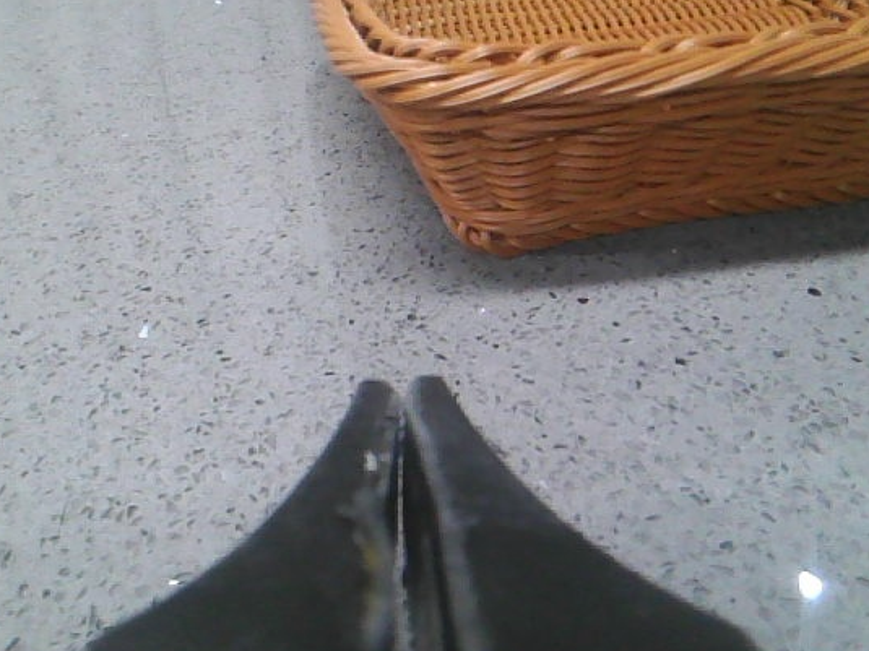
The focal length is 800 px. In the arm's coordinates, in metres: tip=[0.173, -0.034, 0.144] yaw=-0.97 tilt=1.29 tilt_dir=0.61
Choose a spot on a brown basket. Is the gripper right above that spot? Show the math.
Brown basket: at (587, 60)
Where the gripper would land: (394, 619)
Error right in the image ≈ 0.040 m
Error up in the image ≈ 0.083 m
Image right, in the arm's axes = (cos(yaw), sin(yaw)) = (cos(-0.97), sin(-0.97)) = (0.565, -0.825)
Image up, in the arm's axes = (-sin(yaw), cos(yaw)) = (0.825, 0.565)
Move = error right · image right + error up · image up = 0.040 · (0.565, -0.825) + 0.083 · (0.825, 0.565) = (0.091, 0.014) m
Goal = tip + move = (0.173, -0.034) + (0.091, 0.014) = (0.264, -0.020) m
Distance to move = √(0.091² + 0.014²) = 0.092 m
Lined up (within 0.02 m)? 0.092 ≥ 0.02, so no
